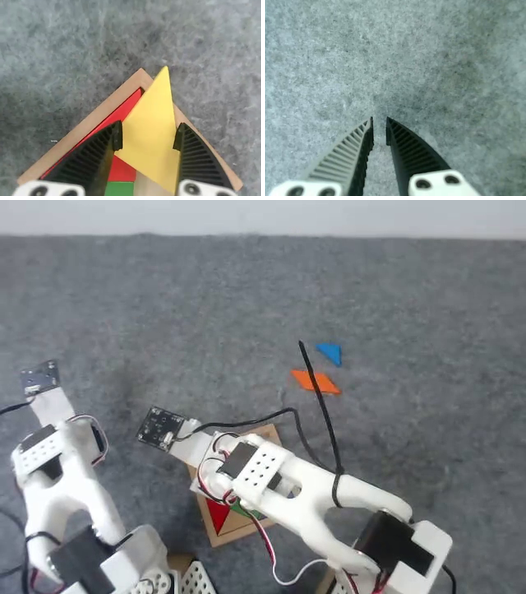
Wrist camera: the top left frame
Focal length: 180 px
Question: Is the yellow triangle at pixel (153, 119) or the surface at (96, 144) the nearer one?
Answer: The surface at (96, 144)

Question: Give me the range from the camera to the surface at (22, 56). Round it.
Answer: 14 centimetres

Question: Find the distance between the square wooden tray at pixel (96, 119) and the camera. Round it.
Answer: 14 centimetres

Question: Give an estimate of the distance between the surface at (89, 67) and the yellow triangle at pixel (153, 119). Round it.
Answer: 6 centimetres

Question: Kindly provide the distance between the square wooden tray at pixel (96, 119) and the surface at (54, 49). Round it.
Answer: 6 centimetres

